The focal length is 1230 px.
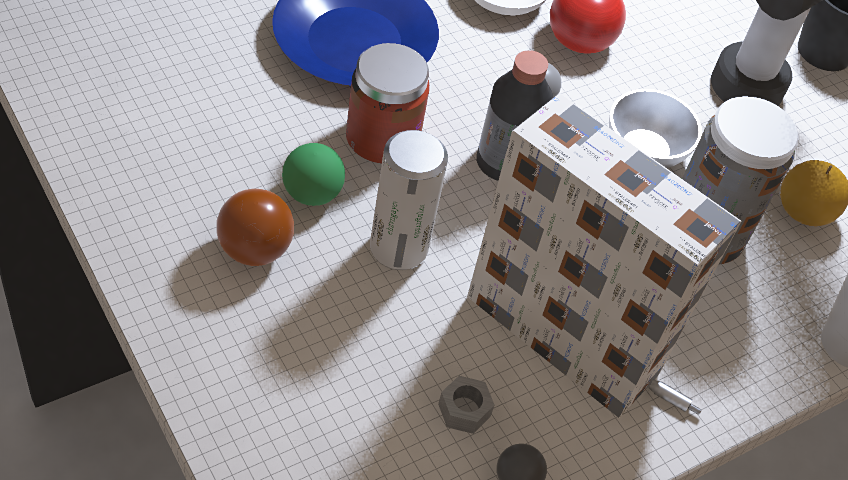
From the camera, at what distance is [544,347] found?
3.435 feet

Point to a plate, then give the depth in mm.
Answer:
(350, 31), 1264 mm

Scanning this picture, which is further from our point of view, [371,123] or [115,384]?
[115,384]

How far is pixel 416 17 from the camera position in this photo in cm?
127.3

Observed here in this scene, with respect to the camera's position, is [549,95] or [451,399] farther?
[549,95]

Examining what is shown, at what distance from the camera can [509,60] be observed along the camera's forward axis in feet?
4.179

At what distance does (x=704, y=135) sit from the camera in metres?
1.060

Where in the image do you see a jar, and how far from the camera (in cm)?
(386, 97), 109.3 cm

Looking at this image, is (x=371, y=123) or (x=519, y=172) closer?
(x=519, y=172)

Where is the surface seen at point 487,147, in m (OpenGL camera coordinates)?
(0.059, 0.086, -1.151)

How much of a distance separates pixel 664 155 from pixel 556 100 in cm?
30.9

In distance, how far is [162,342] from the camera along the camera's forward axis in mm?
1020

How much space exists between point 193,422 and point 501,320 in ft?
0.908

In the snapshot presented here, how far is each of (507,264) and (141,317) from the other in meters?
0.309

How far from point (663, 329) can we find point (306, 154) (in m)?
0.358

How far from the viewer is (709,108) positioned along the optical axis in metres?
1.268

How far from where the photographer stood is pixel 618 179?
2.943 feet

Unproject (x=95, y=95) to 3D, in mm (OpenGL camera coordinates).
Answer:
(-313, 138, -1174)

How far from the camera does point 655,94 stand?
47.93 inches
